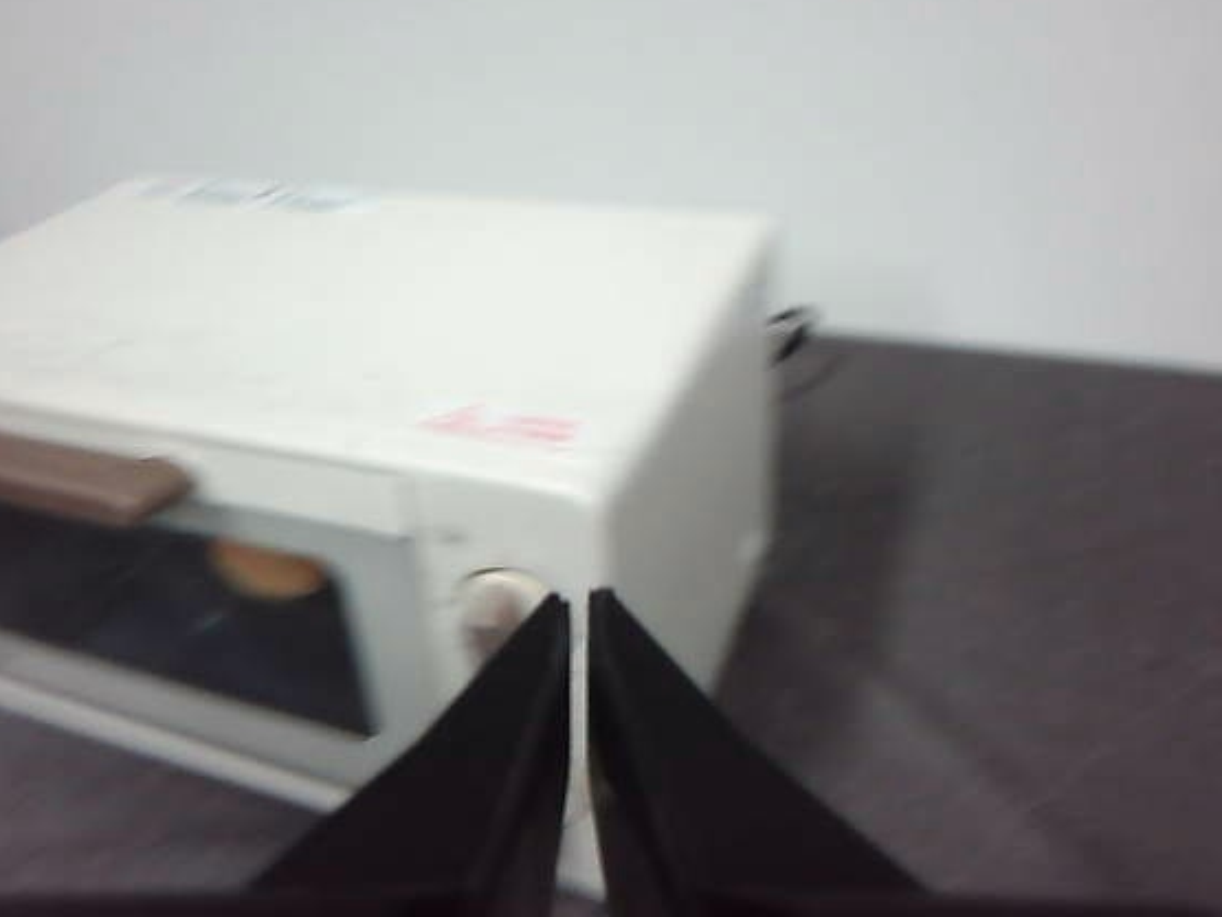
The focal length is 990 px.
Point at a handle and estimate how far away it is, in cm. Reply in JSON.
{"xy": [20, 471], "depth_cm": 32.5}
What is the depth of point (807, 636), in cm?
49.2
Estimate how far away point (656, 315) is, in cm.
35.2
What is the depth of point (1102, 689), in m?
0.449
